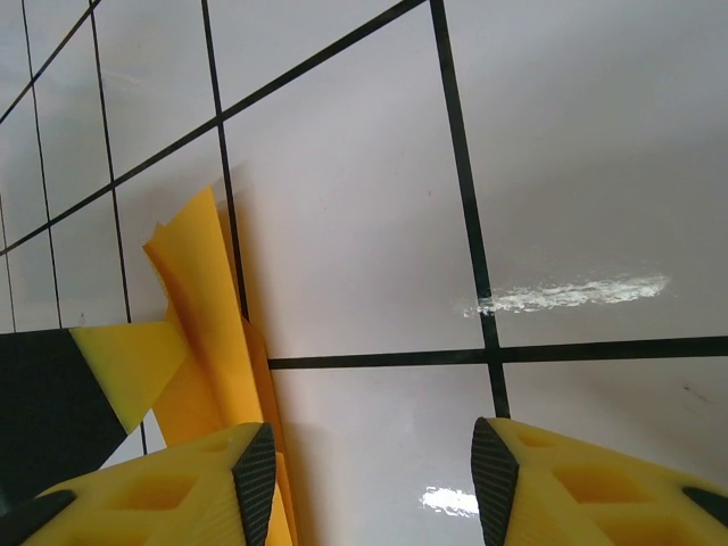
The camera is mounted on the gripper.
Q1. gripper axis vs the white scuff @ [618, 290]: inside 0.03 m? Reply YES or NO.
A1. NO

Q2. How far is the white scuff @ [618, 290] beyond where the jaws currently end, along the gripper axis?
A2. 0.020 m

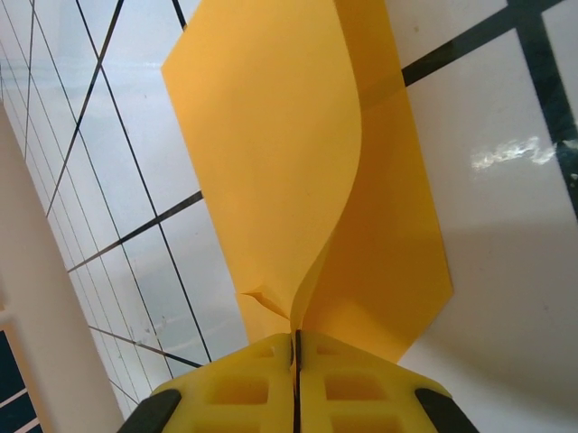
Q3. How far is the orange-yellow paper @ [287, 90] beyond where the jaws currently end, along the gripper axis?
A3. 0.040 m

